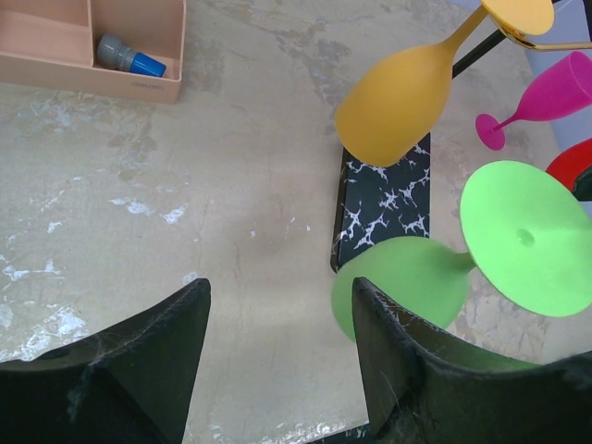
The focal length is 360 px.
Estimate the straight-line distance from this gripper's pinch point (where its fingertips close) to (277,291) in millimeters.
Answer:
260

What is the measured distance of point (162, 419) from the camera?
3.71 inches

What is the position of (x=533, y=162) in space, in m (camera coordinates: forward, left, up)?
(0.696, -0.455, 0.123)

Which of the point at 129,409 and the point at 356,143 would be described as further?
the point at 356,143

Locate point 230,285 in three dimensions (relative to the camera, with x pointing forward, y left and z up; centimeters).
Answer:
(38.3, 7.4, -6.4)

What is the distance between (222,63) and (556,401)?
1.608 ft

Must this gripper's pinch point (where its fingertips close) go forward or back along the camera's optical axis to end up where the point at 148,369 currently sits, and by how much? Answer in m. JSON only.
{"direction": "back", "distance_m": 0.063}

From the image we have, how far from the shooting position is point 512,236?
16.2 cm

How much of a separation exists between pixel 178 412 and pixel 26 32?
0.40 m

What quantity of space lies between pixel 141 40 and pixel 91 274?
0.832 feet

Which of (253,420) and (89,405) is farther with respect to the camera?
(253,420)

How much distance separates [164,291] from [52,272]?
0.10 meters

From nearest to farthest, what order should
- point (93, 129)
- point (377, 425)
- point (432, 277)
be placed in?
1. point (377, 425)
2. point (432, 277)
3. point (93, 129)

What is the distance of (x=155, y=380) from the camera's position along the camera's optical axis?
9.0 cm

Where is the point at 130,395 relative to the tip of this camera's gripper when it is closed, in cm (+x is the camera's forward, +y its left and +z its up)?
(-7.2, 2.8, -1.1)

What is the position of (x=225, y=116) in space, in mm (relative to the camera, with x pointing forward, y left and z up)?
(436, 92, 132)

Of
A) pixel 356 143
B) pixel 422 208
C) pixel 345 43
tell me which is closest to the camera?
pixel 356 143

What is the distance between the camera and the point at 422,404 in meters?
0.07

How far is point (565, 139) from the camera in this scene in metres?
0.77

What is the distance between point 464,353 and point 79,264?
0.35 meters

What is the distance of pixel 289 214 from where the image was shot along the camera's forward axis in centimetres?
43.6

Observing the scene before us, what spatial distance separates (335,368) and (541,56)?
2.844 feet

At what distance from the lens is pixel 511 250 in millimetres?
159

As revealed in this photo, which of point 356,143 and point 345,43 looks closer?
point 356,143

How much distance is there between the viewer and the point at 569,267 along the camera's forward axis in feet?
0.54

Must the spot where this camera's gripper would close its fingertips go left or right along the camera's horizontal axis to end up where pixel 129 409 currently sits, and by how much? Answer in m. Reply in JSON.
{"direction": "left", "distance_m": 0.028}

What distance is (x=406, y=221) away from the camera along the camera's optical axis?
0.49 m
